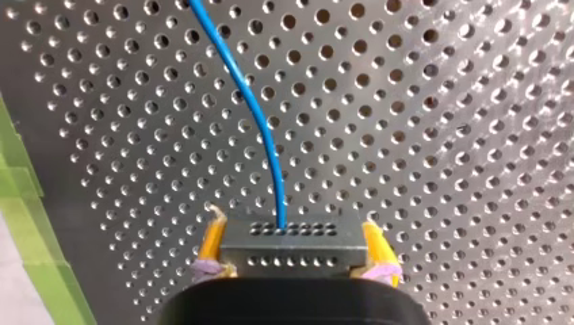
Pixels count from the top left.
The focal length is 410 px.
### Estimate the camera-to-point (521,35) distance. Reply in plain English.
Along the camera's viewing axis, point (521,35) is 9.2 inches out.

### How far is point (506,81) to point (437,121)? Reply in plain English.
Point (506,81) and point (437,121) sit about 1.7 inches from each other.

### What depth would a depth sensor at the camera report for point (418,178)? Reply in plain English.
The depth of point (418,178) is 11.1 inches.

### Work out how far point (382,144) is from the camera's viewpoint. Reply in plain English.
From the viewpoint of this photo, point (382,144) is 10.7 inches away.

